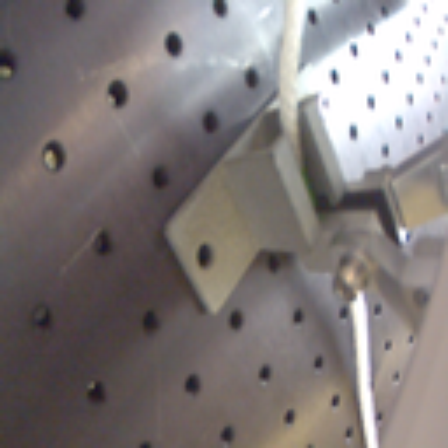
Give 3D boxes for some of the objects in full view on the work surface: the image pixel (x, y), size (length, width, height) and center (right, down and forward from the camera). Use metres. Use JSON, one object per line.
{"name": "gray metal bracket", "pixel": [257, 197], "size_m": [0.052, 0.030, 0.028], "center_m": [0.011, -0.003, 0.122]}

